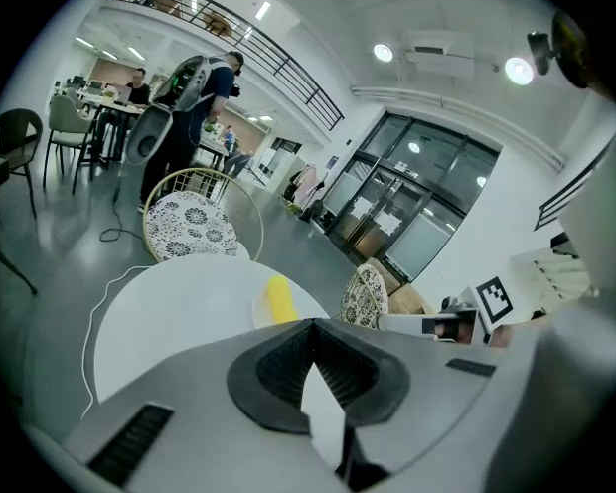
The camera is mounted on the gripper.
What's the camera's distance to the corn seen at [279, 298] (m)? Number only.
Answer: 0.32
Which is the closer of the two, the surface at [424, 297] or the surface at [327, 167]?
Answer: surface at [424, 297]
Depth to the surface at [245, 233], please. In m, please. Number only.
Answer: 2.03
Depth order question: does the surface at [301, 232] come after the surface at [426, 289] going away from the camera? (yes/no)
Answer: Yes.
Is the surface at [367, 311] more remote from the camera than the surface at [273, 235]? (yes/no)
Answer: No.
Compute the norm of the vector from the surface at [273, 235] to the corn seen at [279, 298]. In m, please. Number only.
Answer: 2.30
